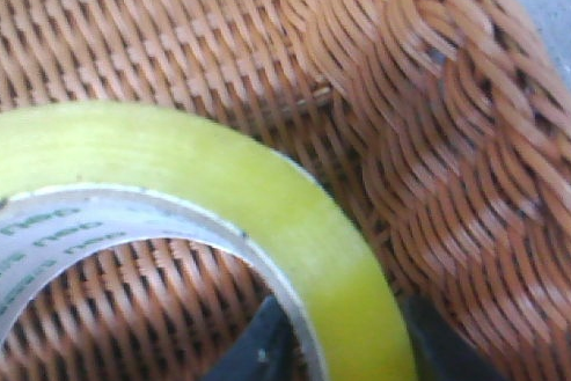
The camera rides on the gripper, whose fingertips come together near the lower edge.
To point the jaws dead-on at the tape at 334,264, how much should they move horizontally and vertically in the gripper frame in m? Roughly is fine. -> left 0.00; up 0.03
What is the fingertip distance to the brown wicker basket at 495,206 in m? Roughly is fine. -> 0.05
